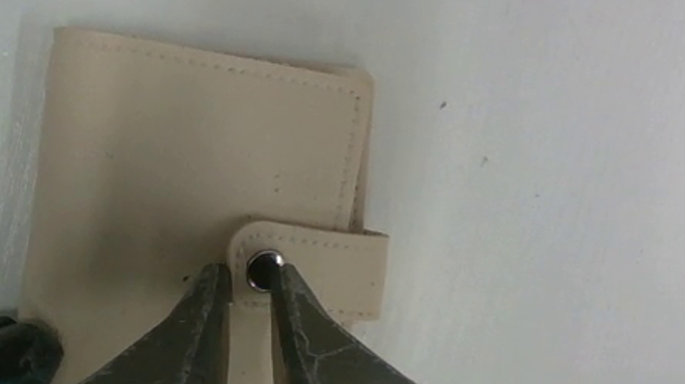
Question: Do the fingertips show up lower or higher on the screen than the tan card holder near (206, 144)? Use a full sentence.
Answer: In the shot, the fingertips appear lower than the tan card holder near (206, 144).

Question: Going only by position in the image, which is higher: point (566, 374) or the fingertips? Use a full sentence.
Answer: The fingertips are higher in the image.

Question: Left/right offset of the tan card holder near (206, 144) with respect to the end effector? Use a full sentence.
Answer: Measured sideways from the fingers, the position of the tan card holder is 9 millimeters to the left.

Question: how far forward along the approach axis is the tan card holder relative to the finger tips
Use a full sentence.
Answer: The fingertips would draw level with the tan card holder after a forward move of 24 millimeters.

